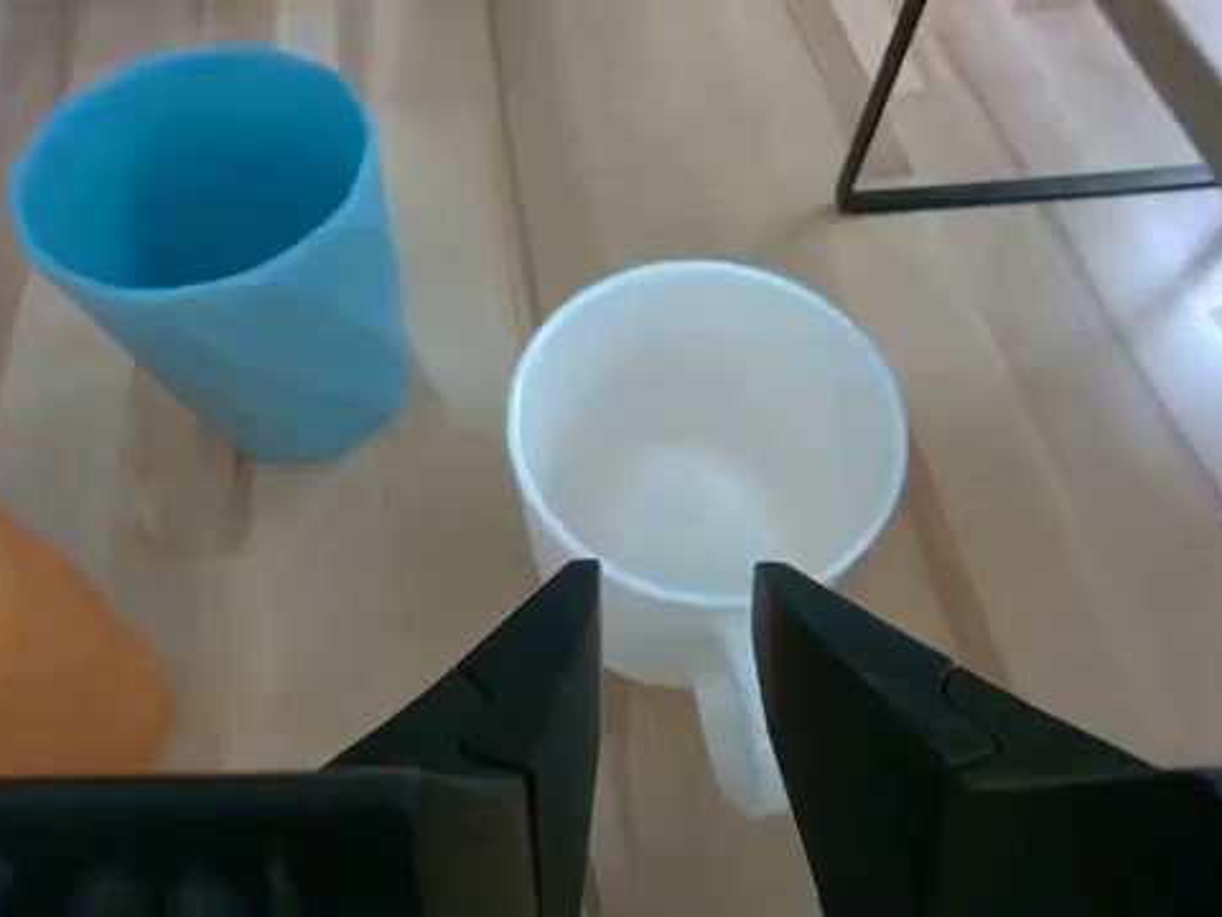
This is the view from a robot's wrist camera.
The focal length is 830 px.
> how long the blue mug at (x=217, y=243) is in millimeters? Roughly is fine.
113 millimeters.
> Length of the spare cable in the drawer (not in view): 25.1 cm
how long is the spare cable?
The spare cable is 25.1 cm long.
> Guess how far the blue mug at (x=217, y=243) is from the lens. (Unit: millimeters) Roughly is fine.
258 millimeters.
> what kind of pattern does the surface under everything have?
It has a light wood grain with visible plank seams.
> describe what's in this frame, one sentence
A dark two-fingered gripper is over a white mug on a wooden surface, with a blue cup, part of an orange object and a dark metal frame also in view.
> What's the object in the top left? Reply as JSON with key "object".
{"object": "blue cup"}
